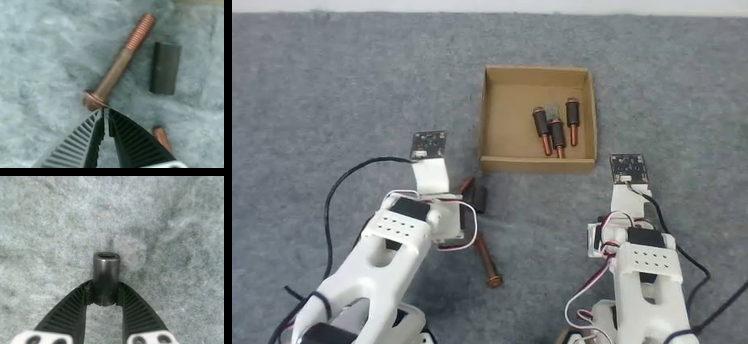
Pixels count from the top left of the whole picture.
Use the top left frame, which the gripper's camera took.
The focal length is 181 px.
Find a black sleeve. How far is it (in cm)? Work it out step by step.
Location: (164, 68)
Edge pixels: (160, 93), (168, 42)
Size in pixels = sqrt((168 - 160)^2 + (93 - 42)^2) = 52 px
Real size ≈ 3.7 cm
Depth = focal length * real size / size in pixels = 181 * 3.7 / 52 = 12.9 cm
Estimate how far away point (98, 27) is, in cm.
13.0
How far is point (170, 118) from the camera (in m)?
0.147
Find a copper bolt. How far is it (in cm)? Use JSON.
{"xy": [118, 64], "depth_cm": 12.9}
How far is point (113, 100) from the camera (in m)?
0.139
